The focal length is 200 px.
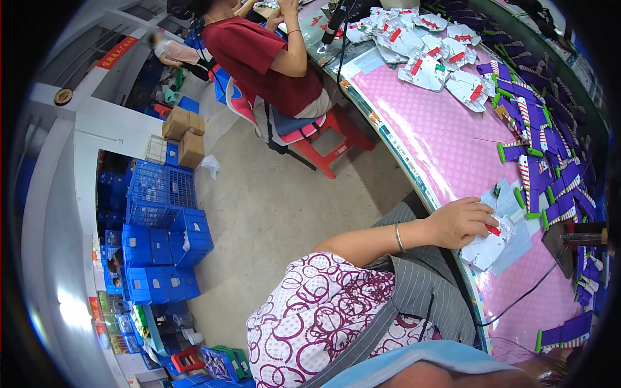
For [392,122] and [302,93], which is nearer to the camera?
[392,122]

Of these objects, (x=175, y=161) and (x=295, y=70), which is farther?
(x=175, y=161)

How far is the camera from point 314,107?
28.24 inches

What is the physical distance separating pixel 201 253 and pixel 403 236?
202.3 cm

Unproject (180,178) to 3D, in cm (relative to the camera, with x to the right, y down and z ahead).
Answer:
(-163.5, -23.6, 197.2)

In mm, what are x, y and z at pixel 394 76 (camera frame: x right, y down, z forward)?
(191, -303, 396)

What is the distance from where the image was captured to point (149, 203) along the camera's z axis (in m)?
1.625

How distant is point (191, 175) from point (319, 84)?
2.183m

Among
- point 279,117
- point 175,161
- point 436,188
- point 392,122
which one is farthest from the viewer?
point 175,161

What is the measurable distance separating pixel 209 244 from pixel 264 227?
0.770m

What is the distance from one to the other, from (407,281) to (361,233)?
136 mm

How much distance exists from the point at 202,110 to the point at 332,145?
226.2cm

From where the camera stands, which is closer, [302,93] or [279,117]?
[302,93]

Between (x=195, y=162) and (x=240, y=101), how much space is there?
1.826 m

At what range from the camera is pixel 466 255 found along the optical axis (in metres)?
0.270

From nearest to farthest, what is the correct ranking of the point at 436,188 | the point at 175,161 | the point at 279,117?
1. the point at 436,188
2. the point at 279,117
3. the point at 175,161

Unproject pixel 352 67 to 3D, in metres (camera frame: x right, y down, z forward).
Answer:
(0.097, -0.357, 0.453)

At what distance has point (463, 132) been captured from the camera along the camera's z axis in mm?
309

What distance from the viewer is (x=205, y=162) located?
70.19 inches

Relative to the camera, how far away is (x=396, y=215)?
468mm

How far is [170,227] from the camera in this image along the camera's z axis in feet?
6.255

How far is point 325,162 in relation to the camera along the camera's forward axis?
3.560ft

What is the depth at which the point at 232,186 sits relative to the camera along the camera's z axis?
1709mm
